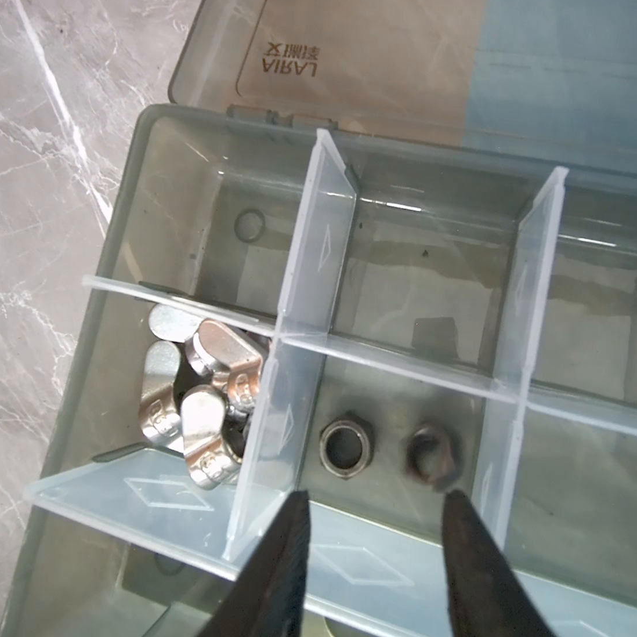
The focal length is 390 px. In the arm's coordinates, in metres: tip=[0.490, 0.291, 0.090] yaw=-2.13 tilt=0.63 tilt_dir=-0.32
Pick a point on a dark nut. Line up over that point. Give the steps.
Dark nut: at (433, 454)
Going straight down, the gripper lands at: (399, 443)
Error right in the image ≈ 0.014 m
Error up in the image ≈ -0.004 m
Image right, in the arm's axes = (cos(yaw), sin(yaw)) = (cos(-2.13), sin(-2.13)) = (-0.531, -0.848)
Image up, in the arm's axes = (-sin(yaw), cos(yaw)) = (0.848, -0.531)
Move = error right × image right + error up × image up = 0.014 × (-0.531, -0.848) + (-0.004) × (0.848, -0.531) = (-0.011, -0.010) m
Goal = tip + move = (0.490, 0.291) + (-0.011, -0.010) = (0.479, 0.281) m
Distance to move = √((-0.011)² + (-0.010)²) = 0.015 m
Lined up before moving (within 0.02 m)? 0.015 < 0.02, so yes
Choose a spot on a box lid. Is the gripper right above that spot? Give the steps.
Box lid: at (374, 41)
Going straight down, the gripper lands at: (399, 443)
Error right in the image ≈ -0.009 m
Error up in the image ≈ 0.173 m
Image right, in the arm's axes = (cos(yaw), sin(yaw)) = (cos(-2.13), sin(-2.13)) = (-0.531, -0.848)
Image up, in the arm's axes = (-sin(yaw), cos(yaw)) = (0.848, -0.531)
Move = error right × image right + error up × image up = -0.009 × (-0.531, -0.848) + 0.173 × (0.848, -0.531) = (0.151, -0.084) m
Goal = tip + move = (0.490, 0.291) + (0.151, -0.084) = (0.641, 0.207) m
Distance to move = √(0.151² + (-0.084)²) = 0.173 m
Lined up (within 0.02 m)? 0.173 ≥ 0.02, so no
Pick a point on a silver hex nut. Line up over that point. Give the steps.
Silver hex nut: at (345, 448)
Going straight down, the gripper lands at: (399, 443)
Error right in the image ≈ -0.022 m
Error up in the image ≈ -0.002 m
Image right, in the arm's axes = (cos(yaw), sin(yaw)) = (cos(-2.13), sin(-2.13)) = (-0.531, -0.848)
Image up, in the arm's axes = (-sin(yaw), cos(yaw)) = (0.848, -0.531)
Move = error right × image right + error up × image up = -0.022 × (-0.531, -0.848) + (-0.002) × (0.848, -0.531) = (0.010, 0.020) m
Goal = tip + move = (0.490, 0.291) + (0.010, 0.020) = (0.500, 0.311) m
Distance to move = √(0.010² + 0.020²) = 0.022 m
Lined up before moving (within 0.02 m)? 0.022 ≥ 0.02, so no
